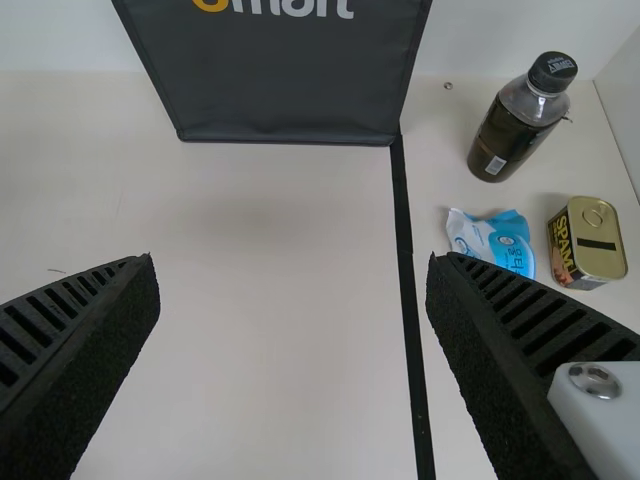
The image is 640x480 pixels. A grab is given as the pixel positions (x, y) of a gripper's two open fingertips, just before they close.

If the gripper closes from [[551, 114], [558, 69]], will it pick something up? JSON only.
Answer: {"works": true}

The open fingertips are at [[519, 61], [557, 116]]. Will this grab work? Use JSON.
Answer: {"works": true}

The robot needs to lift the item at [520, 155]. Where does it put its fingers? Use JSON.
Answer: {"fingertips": [[501, 80], [582, 97]]}

